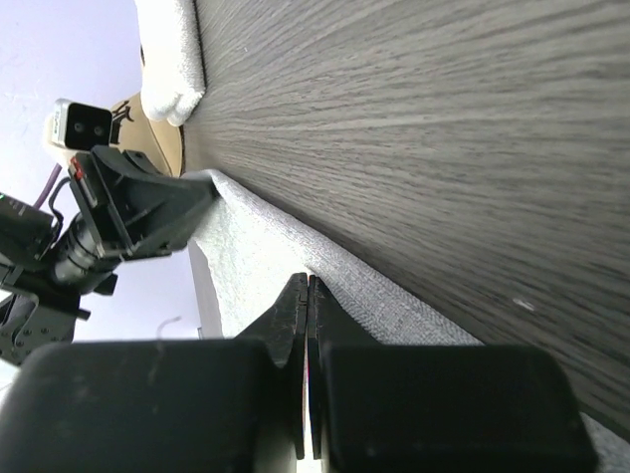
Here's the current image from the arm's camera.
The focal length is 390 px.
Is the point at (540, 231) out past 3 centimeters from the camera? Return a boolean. True
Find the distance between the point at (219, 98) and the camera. 26.5 centimeters
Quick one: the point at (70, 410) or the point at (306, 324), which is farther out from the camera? The point at (306, 324)
